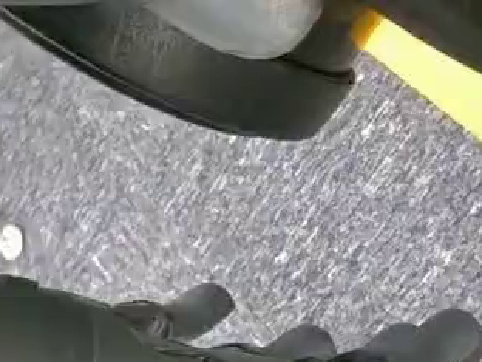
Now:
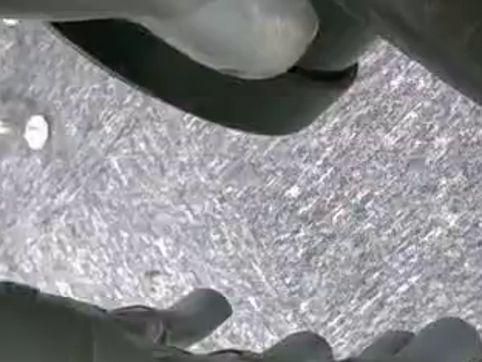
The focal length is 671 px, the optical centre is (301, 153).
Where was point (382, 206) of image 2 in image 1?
[374, 256]
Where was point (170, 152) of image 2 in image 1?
[140, 242]
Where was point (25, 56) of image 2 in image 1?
out of view
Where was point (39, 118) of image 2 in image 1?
out of view
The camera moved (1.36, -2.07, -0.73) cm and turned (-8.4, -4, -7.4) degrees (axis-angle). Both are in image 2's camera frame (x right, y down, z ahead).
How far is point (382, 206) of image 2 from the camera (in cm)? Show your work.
Match in image 1: (374, 256)
Lens distortion: small
Without the rotation = (374, 256) rotated by (8.4, 4, 7.4) degrees = (413, 169)
Disparity in y = 169 - 206 = -37 px
Pixels from centre = 169 - 153 = 16 px
Depth = (focal length * move down - pixels from centre * move ahead) / disparity = (671 * (-2.07) - 16 * (-0.73)) / (-37) = (-1388.97 - (-11.68)) / (-37) = -1377.29 / (-37) = 37.2 cm
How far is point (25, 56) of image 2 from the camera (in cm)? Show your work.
Match in image 1: out of view, so can't triangulate
Depth by eye: about 71.1 cm
